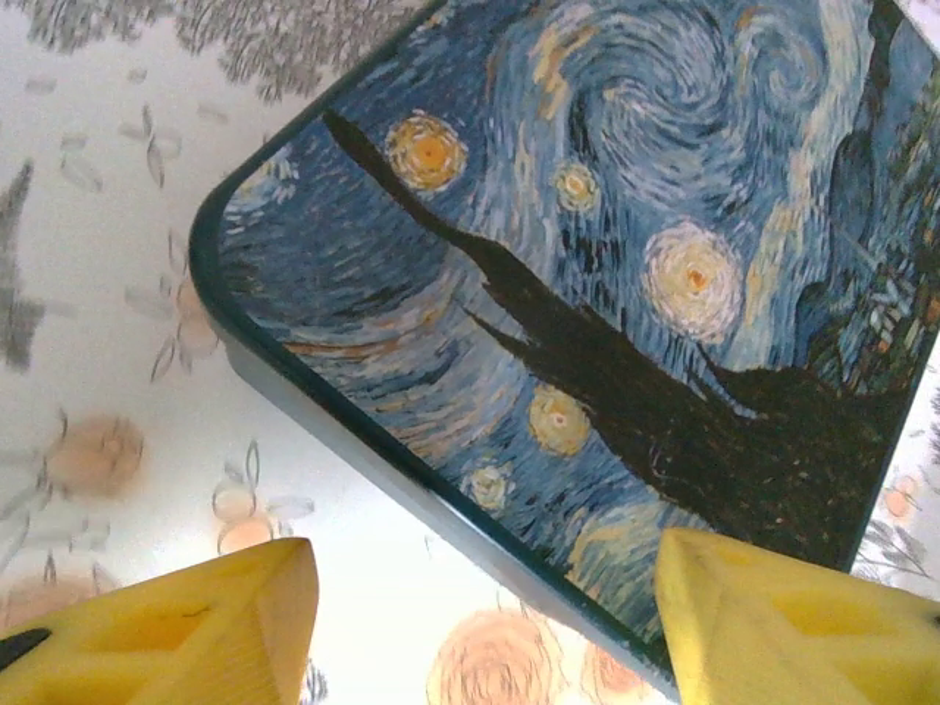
Q1. lateral offset of the blue swirl-painted tin located at (617, 293) from the gripper fingers? (Unit: m) Use signs: + is right.
A1. +0.026

Q2. Please estimate how far the blue swirl-painted tin located at (617, 293) lies ahead of the gripper tips along its pointing axis. (Unit: m)
A2. 0.036

